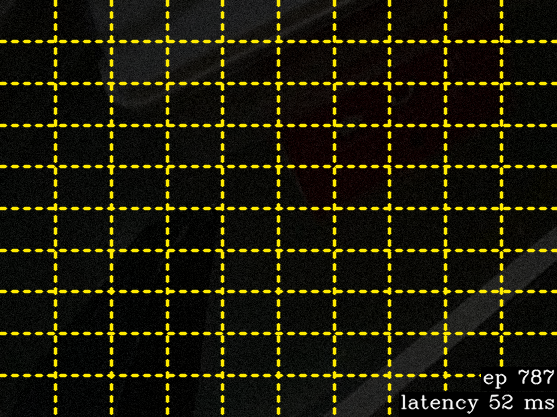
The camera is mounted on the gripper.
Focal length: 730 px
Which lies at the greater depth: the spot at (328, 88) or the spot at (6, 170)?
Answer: Ranking the spot at (328, 88) and the spot at (6, 170) by depth, the farther comes out as the spot at (6, 170).
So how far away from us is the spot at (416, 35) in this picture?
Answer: The distance from the camera to the spot at (416, 35) comes out to 277 mm.
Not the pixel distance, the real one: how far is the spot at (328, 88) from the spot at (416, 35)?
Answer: In the real scene, the spot at (328, 88) and the spot at (416, 35) are separated by 42 mm, point to point.
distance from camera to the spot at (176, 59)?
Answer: From where the picture was taken, the spot at (176, 59) is about 242 mm away.
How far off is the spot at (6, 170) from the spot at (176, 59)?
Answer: A straight line from the spot at (176, 59) to the spot at (6, 170) would be 242 mm long.
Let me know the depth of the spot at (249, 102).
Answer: In this image, the depth of the spot at (249, 102) is roughly 263 mm.
